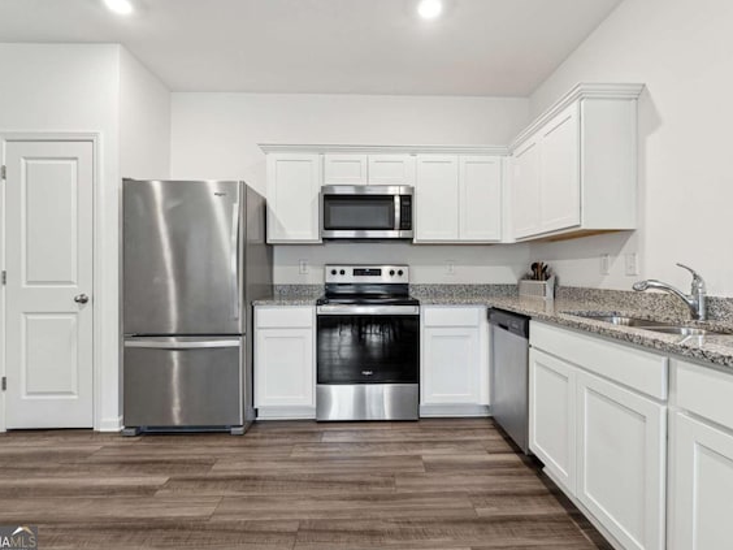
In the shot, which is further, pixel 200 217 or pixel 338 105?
pixel 338 105

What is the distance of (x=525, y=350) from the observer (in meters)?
2.41

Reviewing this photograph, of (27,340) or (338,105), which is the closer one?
(27,340)

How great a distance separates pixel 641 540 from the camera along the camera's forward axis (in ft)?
4.52

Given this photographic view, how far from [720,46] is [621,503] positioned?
192 cm

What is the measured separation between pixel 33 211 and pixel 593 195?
145 inches

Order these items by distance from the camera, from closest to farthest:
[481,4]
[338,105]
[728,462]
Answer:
[728,462] < [481,4] < [338,105]

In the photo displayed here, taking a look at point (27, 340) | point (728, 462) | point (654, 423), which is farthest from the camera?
point (27, 340)

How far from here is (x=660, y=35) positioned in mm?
2130

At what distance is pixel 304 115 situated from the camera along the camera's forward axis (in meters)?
3.73

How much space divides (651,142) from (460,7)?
1.35m

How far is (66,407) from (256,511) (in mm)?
1887

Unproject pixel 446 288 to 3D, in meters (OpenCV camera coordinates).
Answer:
(0.73, 0.12, 3.75)

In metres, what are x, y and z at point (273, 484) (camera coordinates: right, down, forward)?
(-0.50, 1.12, 2.22)

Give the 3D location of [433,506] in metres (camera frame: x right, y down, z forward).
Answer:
(0.32, 1.12, 1.99)

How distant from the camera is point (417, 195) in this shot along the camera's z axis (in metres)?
3.42

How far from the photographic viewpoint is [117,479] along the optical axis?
2281mm

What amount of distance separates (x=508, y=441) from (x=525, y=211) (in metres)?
1.66

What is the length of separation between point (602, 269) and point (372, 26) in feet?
7.09

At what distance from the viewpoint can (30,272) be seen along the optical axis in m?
2.95

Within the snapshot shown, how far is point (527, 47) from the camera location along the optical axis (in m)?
2.95

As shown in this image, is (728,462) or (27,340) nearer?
(728,462)

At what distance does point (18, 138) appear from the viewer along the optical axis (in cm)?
294
